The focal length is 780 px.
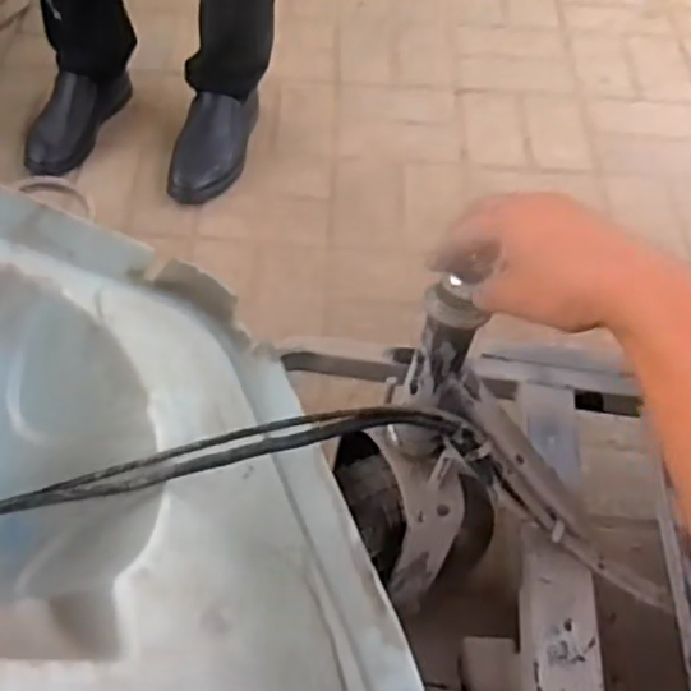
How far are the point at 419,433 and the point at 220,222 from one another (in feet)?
2.03

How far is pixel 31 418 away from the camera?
0.59 m

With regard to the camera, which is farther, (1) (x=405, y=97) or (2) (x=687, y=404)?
(1) (x=405, y=97)

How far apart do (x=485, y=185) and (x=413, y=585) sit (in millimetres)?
728

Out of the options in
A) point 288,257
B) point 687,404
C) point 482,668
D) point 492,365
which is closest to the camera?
point 687,404

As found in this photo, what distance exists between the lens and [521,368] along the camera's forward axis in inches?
31.79

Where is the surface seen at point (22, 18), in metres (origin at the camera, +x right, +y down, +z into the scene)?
(-0.592, -0.596, 1.394)

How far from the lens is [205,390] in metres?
0.62

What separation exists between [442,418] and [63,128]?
85.1 centimetres

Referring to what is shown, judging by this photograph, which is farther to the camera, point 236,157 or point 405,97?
point 405,97

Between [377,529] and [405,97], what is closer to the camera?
[377,529]

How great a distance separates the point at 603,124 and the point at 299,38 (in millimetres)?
533

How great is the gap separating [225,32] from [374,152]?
0.30 m

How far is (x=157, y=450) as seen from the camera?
0.54m

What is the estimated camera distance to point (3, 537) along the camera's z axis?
22.31 inches

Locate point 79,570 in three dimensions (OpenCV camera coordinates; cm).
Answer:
(-18.4, 15.6, 50.4)

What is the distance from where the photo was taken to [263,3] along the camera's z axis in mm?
1074

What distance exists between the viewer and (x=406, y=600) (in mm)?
681

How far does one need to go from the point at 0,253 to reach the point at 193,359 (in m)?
0.17

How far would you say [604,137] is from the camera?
132.5 cm

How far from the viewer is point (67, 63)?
1151 mm

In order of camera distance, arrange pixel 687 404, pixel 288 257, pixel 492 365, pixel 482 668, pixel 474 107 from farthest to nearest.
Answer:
pixel 474 107 → pixel 288 257 → pixel 492 365 → pixel 482 668 → pixel 687 404

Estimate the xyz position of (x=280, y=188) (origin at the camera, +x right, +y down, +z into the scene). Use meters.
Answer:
(-0.103, -0.230, 1.178)
